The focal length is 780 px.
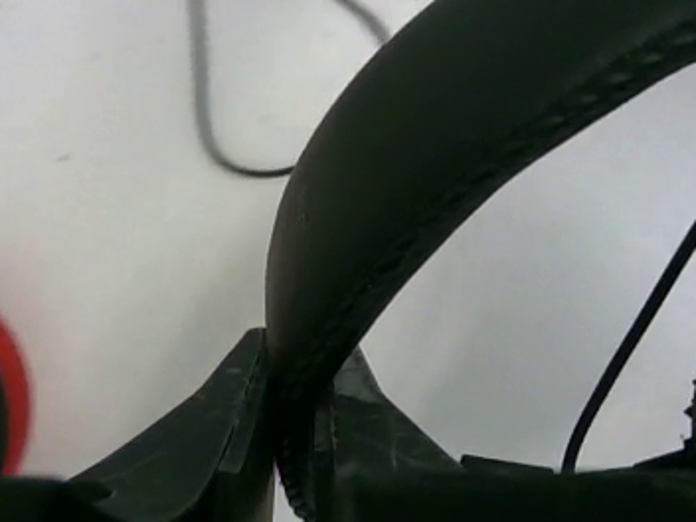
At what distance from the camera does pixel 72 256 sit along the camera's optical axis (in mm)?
388

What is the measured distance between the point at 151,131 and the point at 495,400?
225mm

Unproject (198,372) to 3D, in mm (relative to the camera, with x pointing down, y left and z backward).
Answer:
(58, 77, -398)

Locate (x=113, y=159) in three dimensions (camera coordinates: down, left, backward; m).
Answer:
(-0.051, 0.118, -0.385)

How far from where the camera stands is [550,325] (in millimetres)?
406

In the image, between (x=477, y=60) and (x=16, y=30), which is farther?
(x=16, y=30)

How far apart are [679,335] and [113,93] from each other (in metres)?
0.317

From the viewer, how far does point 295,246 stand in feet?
0.353

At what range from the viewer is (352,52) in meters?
0.388

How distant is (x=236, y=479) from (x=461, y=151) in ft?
0.141

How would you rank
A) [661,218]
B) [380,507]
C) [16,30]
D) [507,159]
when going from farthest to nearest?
[661,218] → [16,30] → [507,159] → [380,507]

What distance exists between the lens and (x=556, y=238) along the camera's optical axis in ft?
1.320

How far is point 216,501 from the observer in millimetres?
73

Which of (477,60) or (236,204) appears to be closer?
(477,60)

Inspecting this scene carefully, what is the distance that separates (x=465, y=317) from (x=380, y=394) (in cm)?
29.9

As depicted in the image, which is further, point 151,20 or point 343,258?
point 151,20

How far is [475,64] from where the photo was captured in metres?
0.089

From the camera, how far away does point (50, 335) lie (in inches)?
15.41

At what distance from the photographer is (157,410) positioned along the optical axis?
1.307ft

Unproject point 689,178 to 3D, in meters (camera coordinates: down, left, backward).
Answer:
(-0.042, -0.176, -0.403)

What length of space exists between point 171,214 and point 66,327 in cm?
7.9

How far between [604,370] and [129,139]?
27.3cm

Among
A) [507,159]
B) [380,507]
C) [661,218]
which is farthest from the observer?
[661,218]
